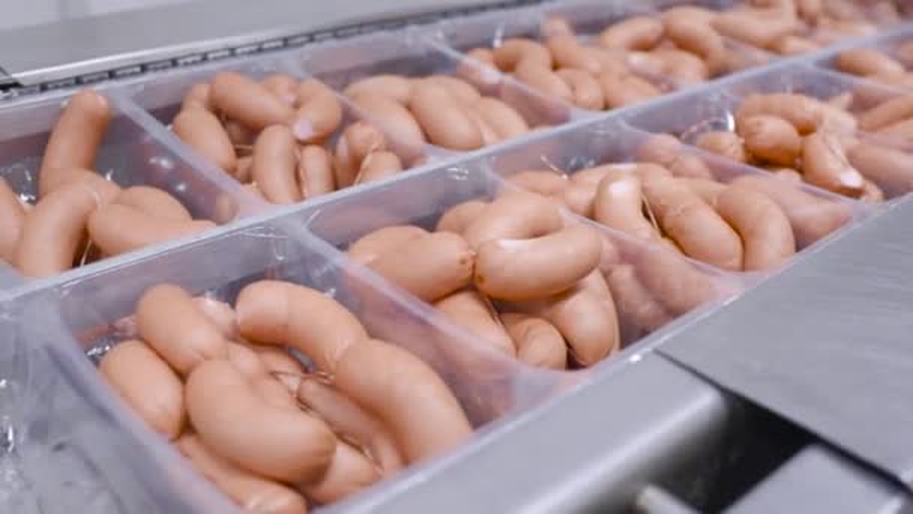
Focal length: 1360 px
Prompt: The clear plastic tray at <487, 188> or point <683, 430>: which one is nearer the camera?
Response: point <683, 430>

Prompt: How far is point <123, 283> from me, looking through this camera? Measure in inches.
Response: 24.1

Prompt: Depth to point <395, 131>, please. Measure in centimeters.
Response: 77.8

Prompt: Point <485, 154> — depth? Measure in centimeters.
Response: 74.1

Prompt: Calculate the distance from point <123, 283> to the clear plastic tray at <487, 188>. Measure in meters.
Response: 0.213

